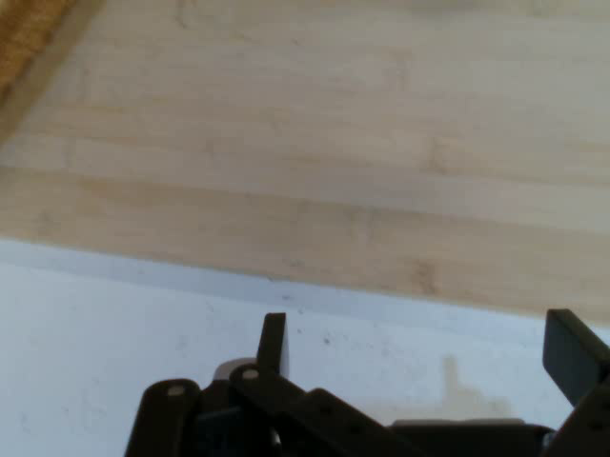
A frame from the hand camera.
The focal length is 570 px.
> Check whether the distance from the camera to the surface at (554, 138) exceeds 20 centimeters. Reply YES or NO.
YES
